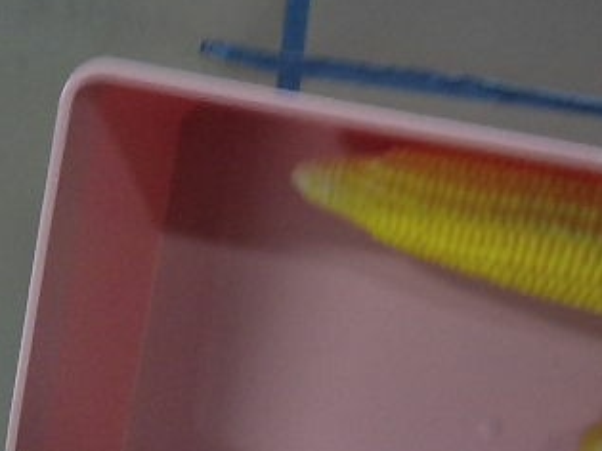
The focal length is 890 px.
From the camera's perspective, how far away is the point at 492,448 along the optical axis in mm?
364

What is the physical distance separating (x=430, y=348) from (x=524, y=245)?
2.70 inches

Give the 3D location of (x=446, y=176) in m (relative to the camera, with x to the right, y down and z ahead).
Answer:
(0.052, -0.018, 0.323)

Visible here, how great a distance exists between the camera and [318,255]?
361mm

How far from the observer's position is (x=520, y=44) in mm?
342

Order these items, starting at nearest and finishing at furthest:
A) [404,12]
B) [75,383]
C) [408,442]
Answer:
[75,383] → [404,12] → [408,442]

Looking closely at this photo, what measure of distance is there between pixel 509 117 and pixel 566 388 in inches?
4.30

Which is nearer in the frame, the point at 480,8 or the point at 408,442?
the point at 480,8

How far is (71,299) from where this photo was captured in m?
0.306

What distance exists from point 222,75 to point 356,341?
12.1 centimetres

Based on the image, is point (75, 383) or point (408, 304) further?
point (408, 304)

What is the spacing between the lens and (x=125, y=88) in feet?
0.995

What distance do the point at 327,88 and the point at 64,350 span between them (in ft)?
0.469

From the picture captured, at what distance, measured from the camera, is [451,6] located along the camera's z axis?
13.53 inches

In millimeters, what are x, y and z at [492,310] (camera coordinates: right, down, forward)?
(75, 34, 355)

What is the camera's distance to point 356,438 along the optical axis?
0.372m

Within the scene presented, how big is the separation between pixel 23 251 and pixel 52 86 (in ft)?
0.238

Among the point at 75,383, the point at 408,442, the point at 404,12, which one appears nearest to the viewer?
the point at 75,383

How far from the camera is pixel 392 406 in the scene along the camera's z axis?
0.367 metres

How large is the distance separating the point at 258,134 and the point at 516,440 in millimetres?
161

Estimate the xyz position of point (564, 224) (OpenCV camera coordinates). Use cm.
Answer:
(9.1, 0.0, 31.0)

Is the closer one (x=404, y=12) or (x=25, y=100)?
(x=404, y=12)

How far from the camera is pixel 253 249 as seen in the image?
365 mm
